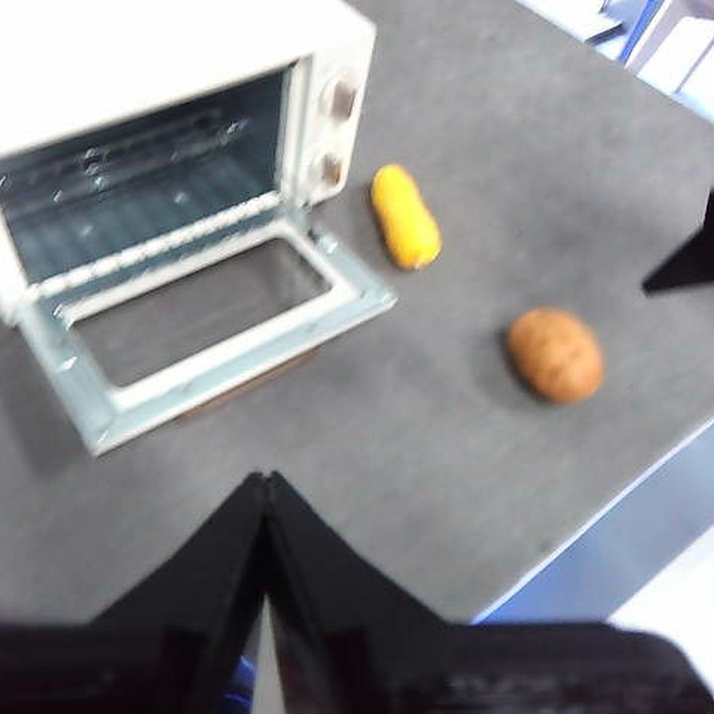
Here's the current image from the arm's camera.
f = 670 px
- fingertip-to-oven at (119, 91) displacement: left 0.104 meters, up 0.080 meters, forward 0.412 meters
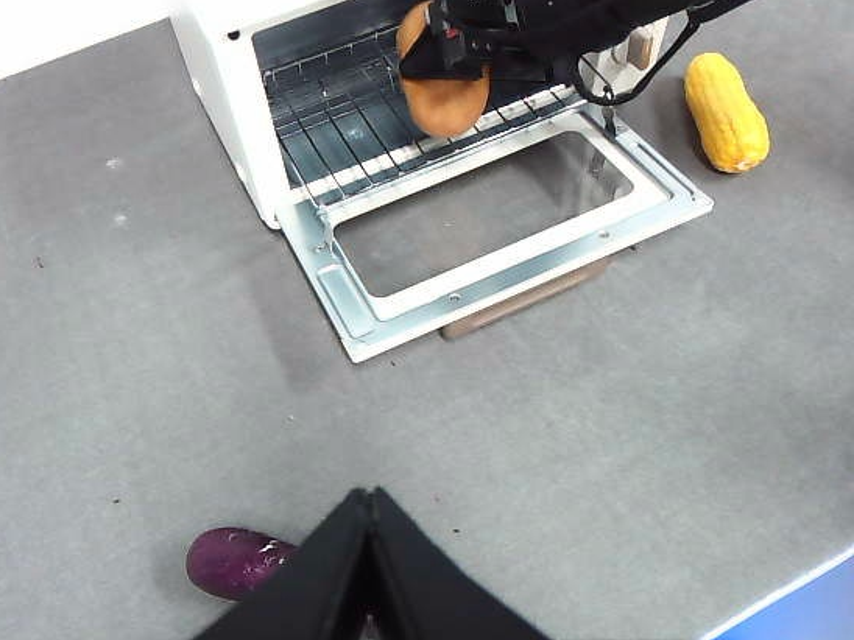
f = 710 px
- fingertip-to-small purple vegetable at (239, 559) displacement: left 0.077 meters, down 0.184 meters, forward 0.250 meters
